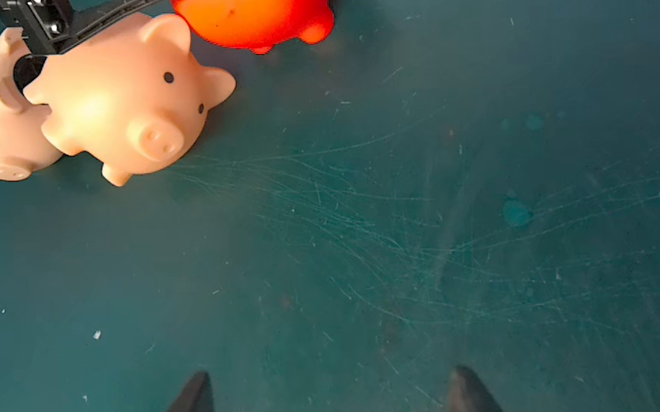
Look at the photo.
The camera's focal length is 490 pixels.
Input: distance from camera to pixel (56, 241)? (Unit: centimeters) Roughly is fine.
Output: 44 cm
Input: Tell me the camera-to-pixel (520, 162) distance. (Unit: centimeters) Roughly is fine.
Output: 26 cm
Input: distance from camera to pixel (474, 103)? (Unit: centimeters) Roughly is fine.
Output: 28 cm
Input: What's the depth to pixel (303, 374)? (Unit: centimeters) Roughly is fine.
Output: 29 cm
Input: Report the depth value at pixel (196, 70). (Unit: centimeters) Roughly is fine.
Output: 35 cm
